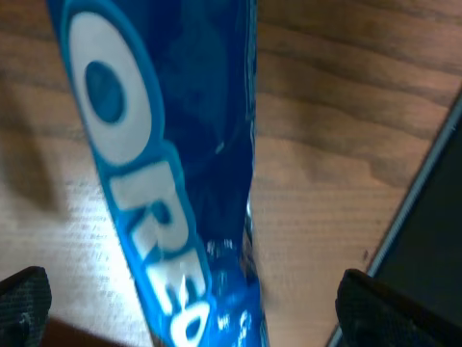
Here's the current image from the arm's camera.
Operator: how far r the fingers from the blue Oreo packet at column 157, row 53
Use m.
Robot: 0.068
